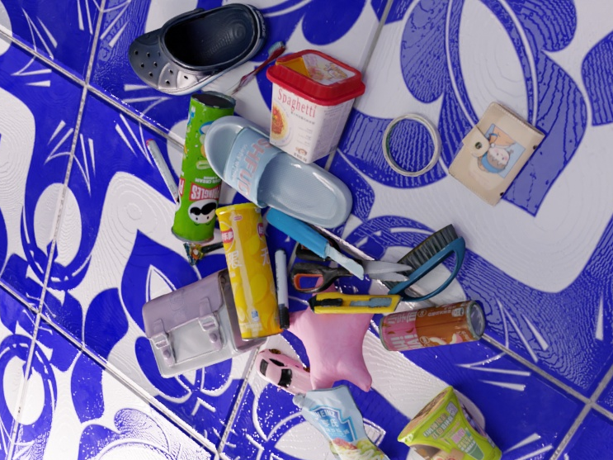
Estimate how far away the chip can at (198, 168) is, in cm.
120.4
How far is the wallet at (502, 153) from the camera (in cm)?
99.9
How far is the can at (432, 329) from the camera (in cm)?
109.0
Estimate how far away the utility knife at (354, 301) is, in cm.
110.4
